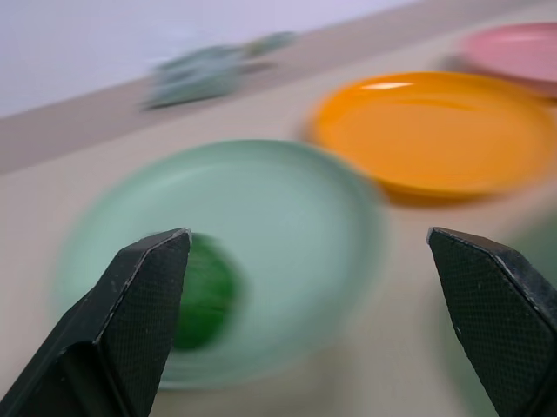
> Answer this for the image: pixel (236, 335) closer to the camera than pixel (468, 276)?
No.
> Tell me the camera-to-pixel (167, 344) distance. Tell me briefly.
Roughly 8.2 cm.
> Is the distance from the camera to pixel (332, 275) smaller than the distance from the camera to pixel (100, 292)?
No.
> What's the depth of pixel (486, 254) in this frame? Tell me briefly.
Roughly 7.4 cm.
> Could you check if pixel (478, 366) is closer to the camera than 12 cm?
Yes.
